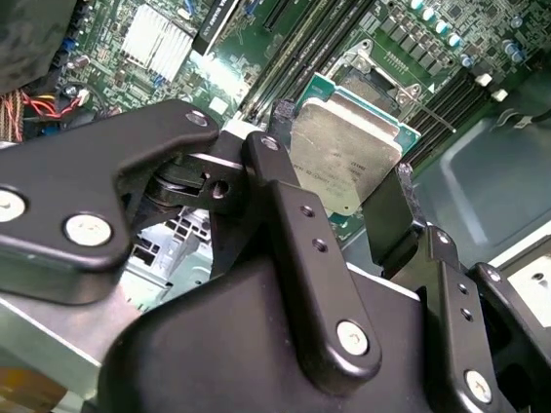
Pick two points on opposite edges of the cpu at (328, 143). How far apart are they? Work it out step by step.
Actual size ~ 4.3 cm
Edge pixels: (292, 121), (384, 178)
Apparent size = sqrt((384 - 292)**2 + (178 - 121)**2) = 108 px
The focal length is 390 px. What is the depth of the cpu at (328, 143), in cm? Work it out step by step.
Distance = focal length * actual size / apparent size = 390 * 4.3 / 108 = 15.5 cm
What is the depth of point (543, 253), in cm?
22.7
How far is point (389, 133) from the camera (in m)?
0.14
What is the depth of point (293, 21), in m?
0.29
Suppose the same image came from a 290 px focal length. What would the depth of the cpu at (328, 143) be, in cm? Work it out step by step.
Distance = focal length * actual size / apparent size = 290 * 4.3 / 108 = 11.5 cm
